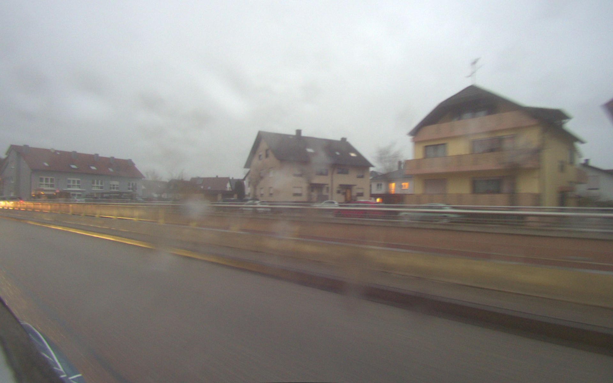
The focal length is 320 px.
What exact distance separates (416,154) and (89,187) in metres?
66.1

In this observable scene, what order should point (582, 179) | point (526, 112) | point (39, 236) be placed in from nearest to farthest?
point (39, 236) < point (526, 112) < point (582, 179)

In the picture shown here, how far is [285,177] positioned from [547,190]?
28346mm

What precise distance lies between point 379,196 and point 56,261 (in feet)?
167

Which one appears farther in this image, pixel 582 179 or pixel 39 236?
pixel 582 179

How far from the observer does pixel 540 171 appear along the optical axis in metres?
20.7

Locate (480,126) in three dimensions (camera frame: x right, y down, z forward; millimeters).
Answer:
(12996, -4487, 23093)

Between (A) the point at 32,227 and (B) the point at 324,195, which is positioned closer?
(A) the point at 32,227

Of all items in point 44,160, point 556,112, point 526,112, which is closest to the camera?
point 526,112

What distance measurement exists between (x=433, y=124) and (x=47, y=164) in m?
68.4

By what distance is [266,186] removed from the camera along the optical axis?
152 feet

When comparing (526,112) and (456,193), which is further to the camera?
(456,193)

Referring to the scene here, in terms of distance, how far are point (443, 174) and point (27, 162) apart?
228ft

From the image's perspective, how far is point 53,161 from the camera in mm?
62622

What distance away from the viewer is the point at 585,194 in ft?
144

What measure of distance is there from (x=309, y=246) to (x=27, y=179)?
6525cm

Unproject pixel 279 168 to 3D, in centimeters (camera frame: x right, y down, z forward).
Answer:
(-298, -280, 4253)

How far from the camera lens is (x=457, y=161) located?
23.3m

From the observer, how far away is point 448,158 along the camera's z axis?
23791mm

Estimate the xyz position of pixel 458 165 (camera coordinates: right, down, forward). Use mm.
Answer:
(11413, -1780, 23222)

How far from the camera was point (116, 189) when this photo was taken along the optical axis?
72.6 m

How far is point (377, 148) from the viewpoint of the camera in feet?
60.3

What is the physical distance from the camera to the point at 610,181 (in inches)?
1649
